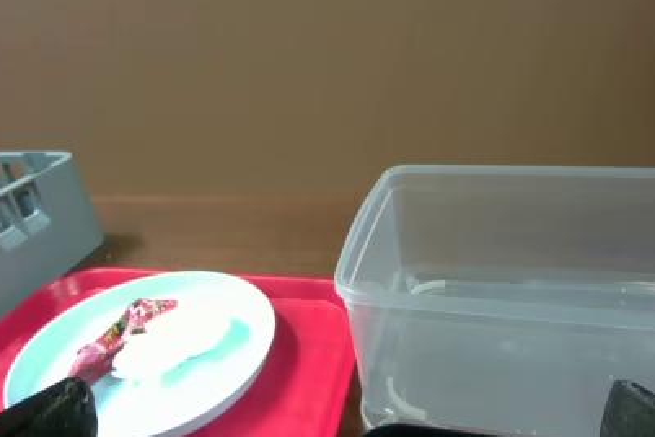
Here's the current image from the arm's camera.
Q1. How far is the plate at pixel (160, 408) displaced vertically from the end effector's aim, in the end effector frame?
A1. 7.2 inches down

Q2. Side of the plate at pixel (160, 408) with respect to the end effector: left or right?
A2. Left

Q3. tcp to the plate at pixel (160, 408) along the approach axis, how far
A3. Approx. 7.1 inches

